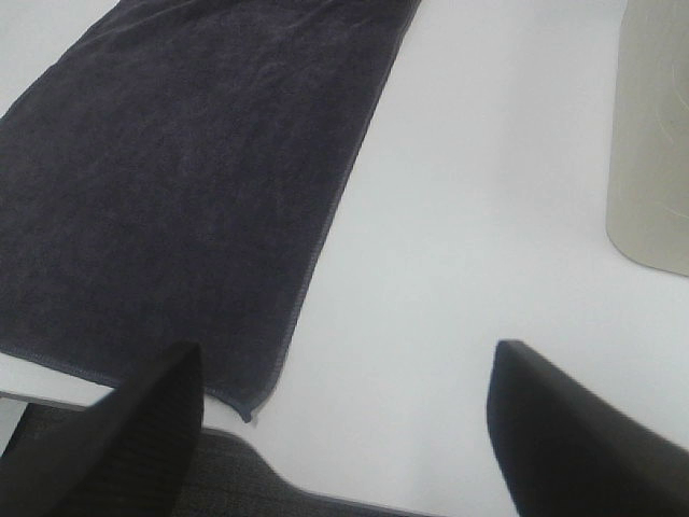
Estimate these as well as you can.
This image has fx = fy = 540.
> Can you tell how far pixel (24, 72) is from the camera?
I'd say 0.521 metres.
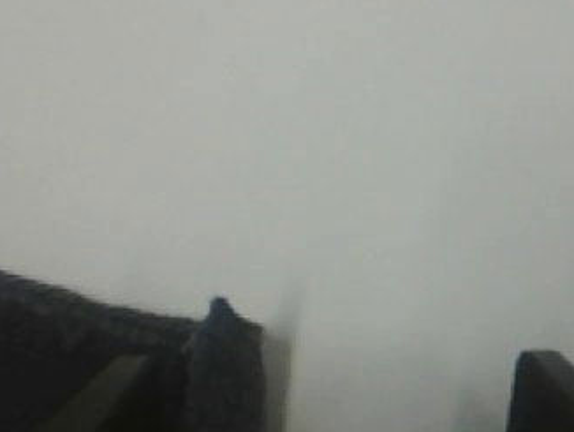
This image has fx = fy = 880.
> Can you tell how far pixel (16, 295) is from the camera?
I'd say 0.150 metres.
